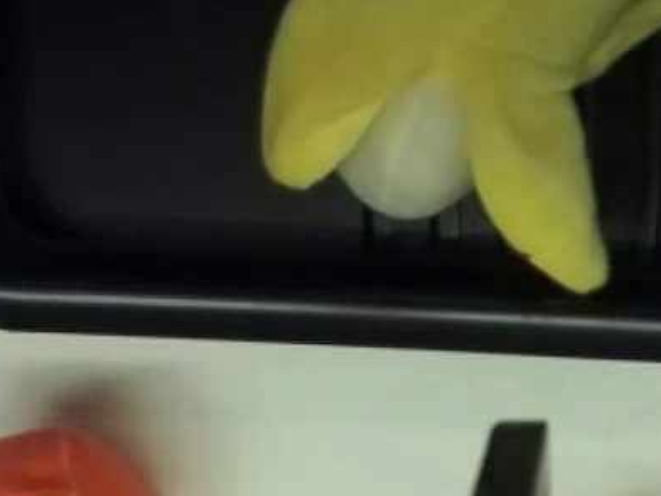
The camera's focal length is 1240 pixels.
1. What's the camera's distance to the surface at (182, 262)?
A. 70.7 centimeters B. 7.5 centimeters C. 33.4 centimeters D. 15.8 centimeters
C. 33.4 centimeters
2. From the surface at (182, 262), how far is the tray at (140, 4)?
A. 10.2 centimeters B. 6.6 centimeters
B. 6.6 centimeters
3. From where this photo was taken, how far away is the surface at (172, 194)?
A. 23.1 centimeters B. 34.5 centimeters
B. 34.5 centimeters
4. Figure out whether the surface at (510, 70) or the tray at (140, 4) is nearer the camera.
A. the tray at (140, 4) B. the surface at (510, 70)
B. the surface at (510, 70)
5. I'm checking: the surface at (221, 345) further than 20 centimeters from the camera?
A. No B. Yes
B. Yes
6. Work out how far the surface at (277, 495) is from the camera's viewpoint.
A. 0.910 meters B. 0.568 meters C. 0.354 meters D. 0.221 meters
C. 0.354 meters
